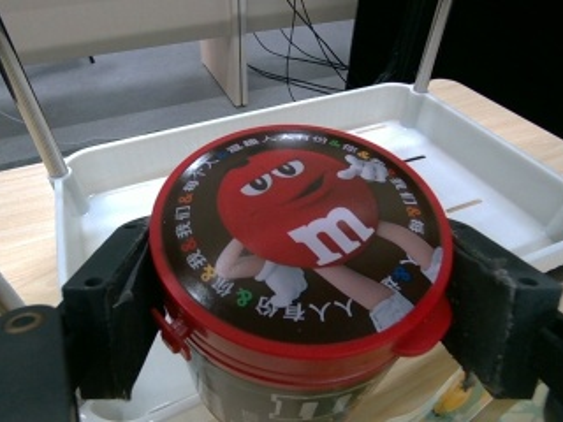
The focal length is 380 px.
> Tell me how far into the scene the spot at (497,185) sits, measured from the camera.
A) 753 millimetres
B) 303 millimetres
C) 478 millimetres
D) 192 millimetres
B
> Tell me how far into the scene the round candy tub at (298,254) sits, measured from the camera.
A) 23 millimetres
B) 77 millimetres
C) 142 millimetres
D) 42 millimetres
B
> Tell me how far into the scene the spot at (542,111) sits, measured from the camera.
A) 991 millimetres
B) 554 millimetres
C) 1773 millimetres
D) 310 millimetres
A
> Tell me how far into the scene the spot at (356,213) sits, measured from the camera.
A) 26 millimetres
B) 157 millimetres
C) 47 millimetres
D) 86 millimetres
D
> Tell me how far into the scene the spot at (275,220) sits, measured from the camera.
A) 15 millimetres
B) 27 millimetres
C) 83 millimetres
D) 47 millimetres
C
> Tell me how far into the scene the spot at (472,264) sits, measured from the camera.
A) 80 millimetres
B) 12 millimetres
C) 23 millimetres
D) 43 millimetres
A
